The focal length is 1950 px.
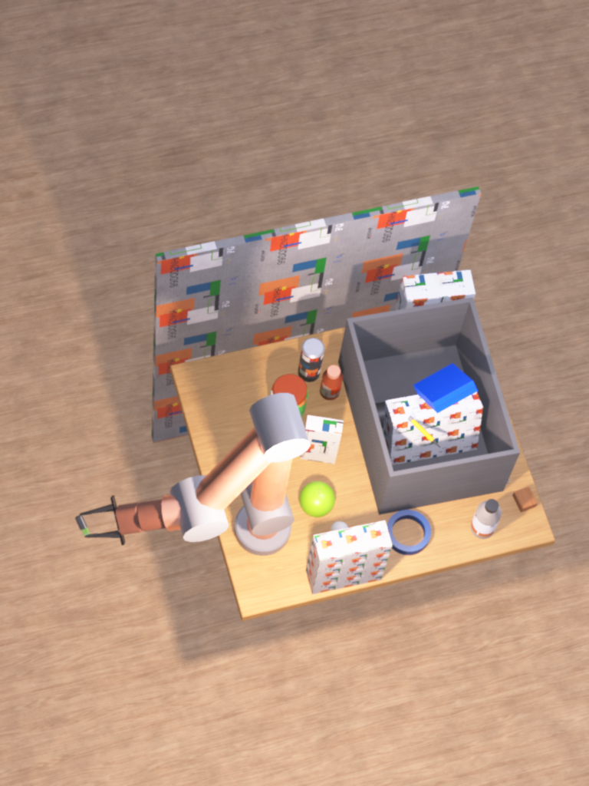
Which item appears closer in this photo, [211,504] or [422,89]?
[211,504]

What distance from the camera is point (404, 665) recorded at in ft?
16.489

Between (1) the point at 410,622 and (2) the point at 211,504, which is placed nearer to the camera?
(2) the point at 211,504

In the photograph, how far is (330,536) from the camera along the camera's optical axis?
13.868 feet

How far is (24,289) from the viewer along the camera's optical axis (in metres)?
5.419

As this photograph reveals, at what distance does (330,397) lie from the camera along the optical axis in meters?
4.594

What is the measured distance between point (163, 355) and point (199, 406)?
0.265 m

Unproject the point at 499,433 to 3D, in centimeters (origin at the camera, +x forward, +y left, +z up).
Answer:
(444.4, -46.6, -9.2)

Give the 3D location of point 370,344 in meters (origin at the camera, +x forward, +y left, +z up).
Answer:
(4.584, -0.179, 0.114)

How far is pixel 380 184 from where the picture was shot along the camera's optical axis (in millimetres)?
5655

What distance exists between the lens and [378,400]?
4.616 metres

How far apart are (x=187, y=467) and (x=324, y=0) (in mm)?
1603

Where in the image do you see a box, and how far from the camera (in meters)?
[322, 439], 4.427 meters

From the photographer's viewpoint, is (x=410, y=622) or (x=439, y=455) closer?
(x=439, y=455)

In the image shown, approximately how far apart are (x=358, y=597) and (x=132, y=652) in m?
0.605

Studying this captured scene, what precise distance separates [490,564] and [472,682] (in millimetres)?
331

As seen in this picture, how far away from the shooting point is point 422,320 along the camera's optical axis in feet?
14.869

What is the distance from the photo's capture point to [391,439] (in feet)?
14.630
